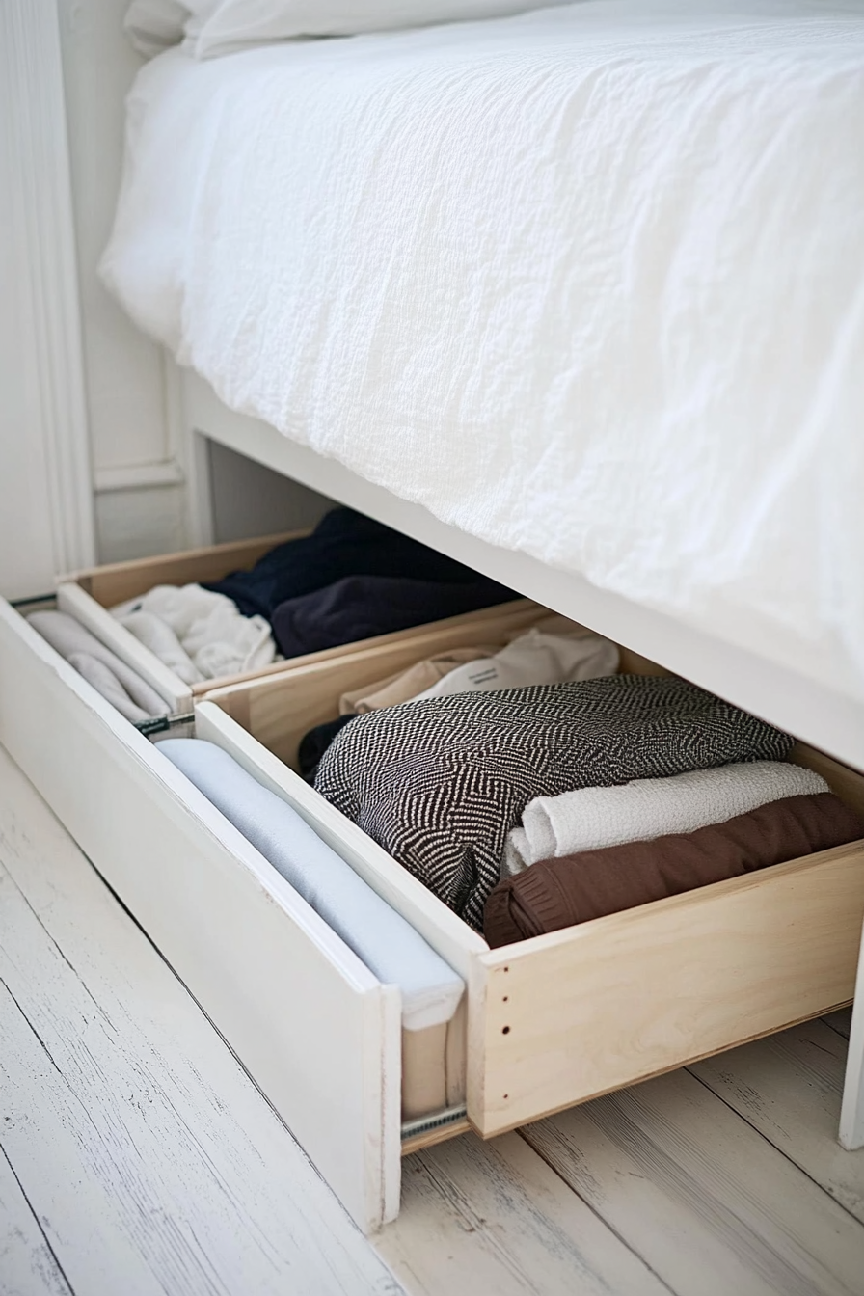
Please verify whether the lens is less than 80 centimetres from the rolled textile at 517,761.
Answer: No
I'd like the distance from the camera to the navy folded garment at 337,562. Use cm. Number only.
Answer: 216.2
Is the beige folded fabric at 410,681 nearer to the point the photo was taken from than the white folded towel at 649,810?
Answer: No
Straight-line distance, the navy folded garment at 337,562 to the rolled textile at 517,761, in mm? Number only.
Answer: 509
